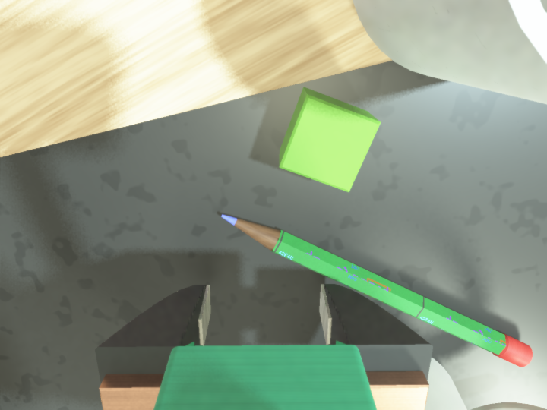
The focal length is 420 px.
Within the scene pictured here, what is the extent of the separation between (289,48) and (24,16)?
0.09 meters

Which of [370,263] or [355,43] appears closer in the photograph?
[355,43]

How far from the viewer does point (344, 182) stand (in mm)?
136

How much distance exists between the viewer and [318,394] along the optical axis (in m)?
0.09

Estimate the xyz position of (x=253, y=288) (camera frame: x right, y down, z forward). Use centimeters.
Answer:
(-0.9, 3.6, 17.9)

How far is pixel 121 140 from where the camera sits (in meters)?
0.16

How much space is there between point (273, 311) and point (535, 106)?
12.8 centimetres

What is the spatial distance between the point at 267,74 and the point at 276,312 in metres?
0.10

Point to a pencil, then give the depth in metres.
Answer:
(386, 291), 0.168 metres

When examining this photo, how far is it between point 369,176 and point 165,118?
0.08m

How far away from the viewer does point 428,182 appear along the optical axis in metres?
0.16

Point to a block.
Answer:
(327, 140)

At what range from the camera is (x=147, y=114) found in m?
0.15

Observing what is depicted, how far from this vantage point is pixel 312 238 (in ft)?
0.56

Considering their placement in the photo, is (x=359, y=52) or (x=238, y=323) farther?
(x=238, y=323)

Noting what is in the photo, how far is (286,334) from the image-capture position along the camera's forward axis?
188 mm

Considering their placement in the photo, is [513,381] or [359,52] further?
[513,381]

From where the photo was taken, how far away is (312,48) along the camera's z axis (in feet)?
0.48

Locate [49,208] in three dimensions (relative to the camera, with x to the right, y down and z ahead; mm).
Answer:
(-89, 1, 168)
